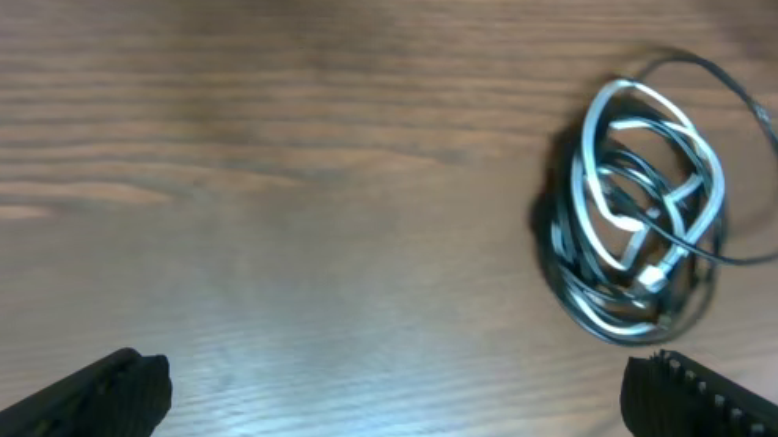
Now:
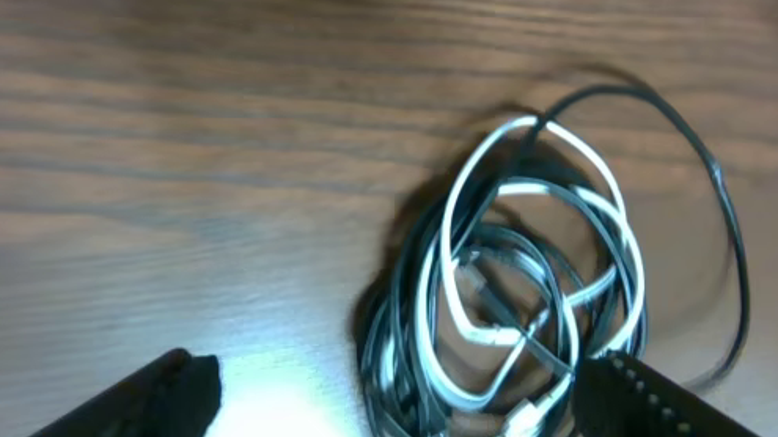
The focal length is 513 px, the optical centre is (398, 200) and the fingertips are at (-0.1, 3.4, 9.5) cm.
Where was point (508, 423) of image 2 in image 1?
[639, 279]
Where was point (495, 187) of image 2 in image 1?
[612, 123]
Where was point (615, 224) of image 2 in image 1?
[693, 143]
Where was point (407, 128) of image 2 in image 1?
[551, 93]
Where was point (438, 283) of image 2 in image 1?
[587, 188]
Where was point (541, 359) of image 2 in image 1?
[659, 238]
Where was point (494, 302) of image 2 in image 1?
[622, 201]
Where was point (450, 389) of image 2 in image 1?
[605, 254]
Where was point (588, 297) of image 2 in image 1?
[683, 195]
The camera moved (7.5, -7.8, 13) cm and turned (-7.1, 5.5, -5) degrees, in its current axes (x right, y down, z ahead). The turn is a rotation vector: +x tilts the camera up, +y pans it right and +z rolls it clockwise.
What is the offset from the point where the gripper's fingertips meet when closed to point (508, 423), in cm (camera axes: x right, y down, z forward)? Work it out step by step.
Match in image 1: (639, 279)
Lens distortion: small
Without the rotation = (639, 279) rotated by (7.1, -5.5, 5) degrees = (574, 231)
Disparity in y = 231 − 423 = -192 px
Pixels from centre = 231 − 200 = 31 px
Depth = (focal length × move down − pixels from centre × move ahead) / disparity = (513 × (-7.8) − 31 × 13) / (-192) = (-4001.4 − 403) / (-192) = -4404.4 / (-192) = 22.9 cm
Right of the camera = (x − centre x) × depth / focal length = (508 − 398) × 22.9 / 513 = 4.9 cm
Down from the camera = (y − centre y) × depth / focal length = (423 − 200) × 22.9 / 513 = 10.0 cm
Offset = (right, down, depth) − fingertips = (4.9, 10.0, 22.9) − (-0.1, 3.4, 9.5) = (5.0, 6.6, 13.4) cm
Would closing now pinch that exact spot? no
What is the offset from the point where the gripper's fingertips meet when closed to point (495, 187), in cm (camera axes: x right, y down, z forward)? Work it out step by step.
Match in image 1: (612, 123)
Lens distortion: small
Without the rotation = (612, 123) rotated by (7.1, -5.5, 5) degrees = (569, 77)
Disparity in y = 77 − 187 = -110 px
Pixels from centre = 77 − 200 = -123 px
Depth = (focal length × move down − pixels from centre × move ahead) / disparity = (513 × (-7.8) − (-123) × 13) / (-110) = (-4001.4 − (-1599)) / (-110) = -2402.4 / (-110) = 21.8 cm
Right of the camera = (x − centre x) × depth / focal length = (495 − 398) × 21.8 / 513 = 4.1 cm
Down from the camera = (y − centre y) × depth / focal length = (187 − 200) × 21.8 / 513 = -0.6 cm
Offset = (right, down, depth) − fingertips = (4.1, -0.6, 21.8) − (-0.1, 3.4, 9.5) = (4.2, -4.0, 12.3) cm
Would closing now pinch that exact spot? no
